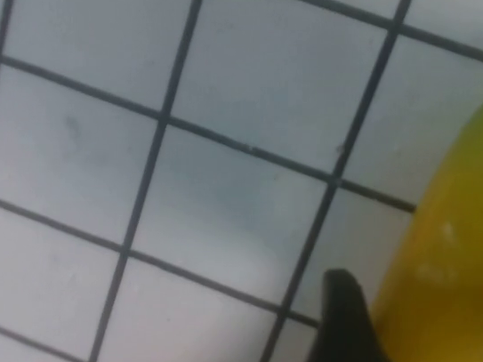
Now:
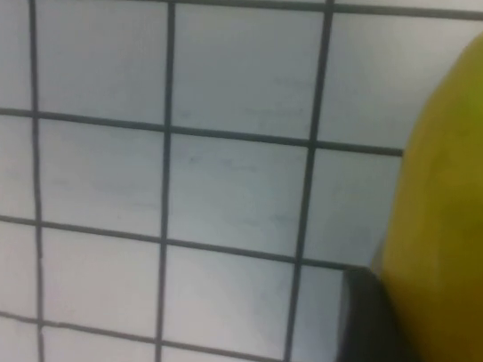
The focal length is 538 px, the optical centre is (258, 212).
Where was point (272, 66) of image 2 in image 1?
out of view
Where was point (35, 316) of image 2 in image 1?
out of view
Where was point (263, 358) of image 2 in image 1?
out of view
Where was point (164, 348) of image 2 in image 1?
out of view
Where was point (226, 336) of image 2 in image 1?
out of view
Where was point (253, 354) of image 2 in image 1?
out of view
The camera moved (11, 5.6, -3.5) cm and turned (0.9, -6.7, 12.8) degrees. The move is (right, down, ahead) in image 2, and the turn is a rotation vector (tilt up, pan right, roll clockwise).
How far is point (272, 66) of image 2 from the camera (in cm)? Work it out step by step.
Match in image 1: out of view, so can't triangulate
Depth ≈ 16.8 cm
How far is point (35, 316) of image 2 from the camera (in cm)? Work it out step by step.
Match in image 1: out of view, so can't triangulate
Depth ≈ 20.7 cm
